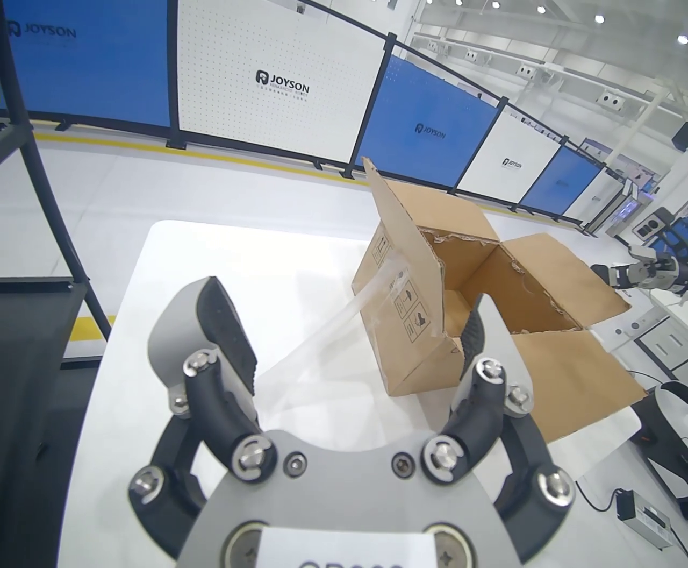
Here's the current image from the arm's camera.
- depth reading for the spot at x=128, y=93: 1.67 m
- the spot at x=303, y=35 distance from viewpoint: 1.73 m
- camera-to-spot at x=487, y=394 distance: 0.08 m
- the spot at x=343, y=73 → the spot at x=229, y=112 length: 0.95 m
